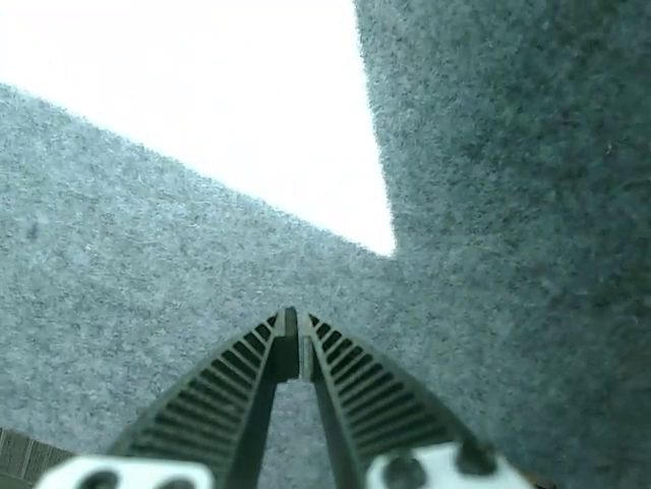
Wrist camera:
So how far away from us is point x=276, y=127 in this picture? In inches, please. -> Around 7.9 inches
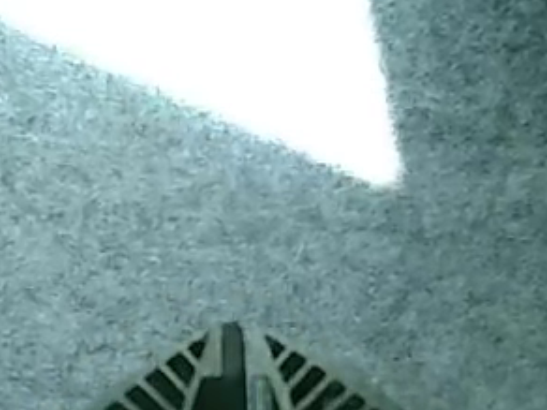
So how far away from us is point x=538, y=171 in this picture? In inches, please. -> Around 8.2 inches
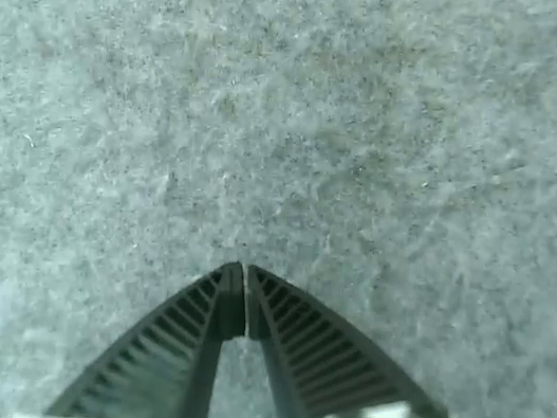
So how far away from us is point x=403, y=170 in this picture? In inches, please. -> Around 6.6 inches
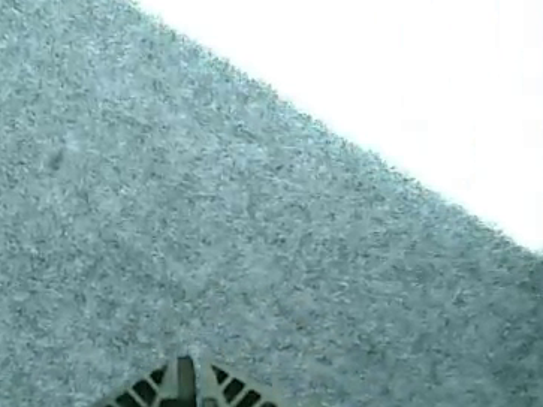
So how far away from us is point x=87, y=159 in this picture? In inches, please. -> Around 9.5 inches
